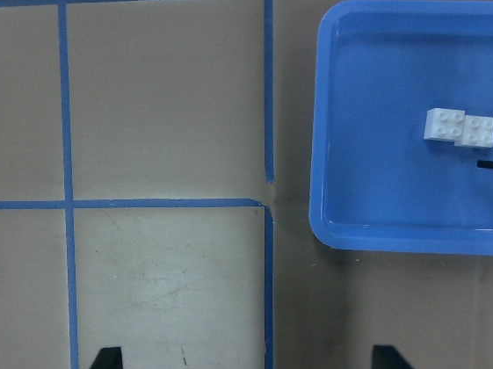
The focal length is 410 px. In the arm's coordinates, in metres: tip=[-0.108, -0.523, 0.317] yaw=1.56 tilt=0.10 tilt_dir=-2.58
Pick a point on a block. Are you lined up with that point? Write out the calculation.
Block: pixel (477, 134)
Where the gripper would land: (245, 244)
Offset right in the image: about 0.252 m
Offset up in the image: about 0.120 m
Image right, in the arm's axes = (cos(yaw), sin(yaw)) = (cos(1.56), sin(1.56)) = (0.011, 1.000)
Image up, in the arm's axes = (-sin(yaw), cos(yaw)) = (-1.000, 0.011)
Move = offset right * image right + offset up * image up = 0.252 * (0.011, 1.000) + 0.120 * (-1.000, 0.011) = (-0.117, 0.253) m
New position = tip + move = (-0.108, -0.523) + (-0.117, 0.253) = (-0.225, -0.270) m
Distance to move = sqrt((-0.117)^2 + 0.253^2) = 0.279 m
Lined up (within 0.02 m)? 0.279 >= 0.02, so no
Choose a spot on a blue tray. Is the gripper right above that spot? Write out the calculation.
Blue tray: pixel (392, 190)
Where the gripper would land: (245, 244)
Offset right in the image: about 0.170 m
Offset up in the image: about 0.062 m
Image right, in the arm's axes = (cos(yaw), sin(yaw)) = (cos(1.56), sin(1.56)) = (0.011, 1.000)
Image up, in the arm's axes = (-sin(yaw), cos(yaw)) = (-1.000, 0.011)
Move = offset right * image right + offset up * image up = 0.170 * (0.011, 1.000) + 0.062 * (-1.000, 0.011) = (-0.060, 0.171) m
New position = tip + move = (-0.108, -0.523) + (-0.060, 0.171) = (-0.168, -0.352) m
Distance to move = sqrt((-0.060)^2 + 0.171^2) = 0.181 m
Lined up (within 0.02 m)? 0.181 >= 0.02, so no
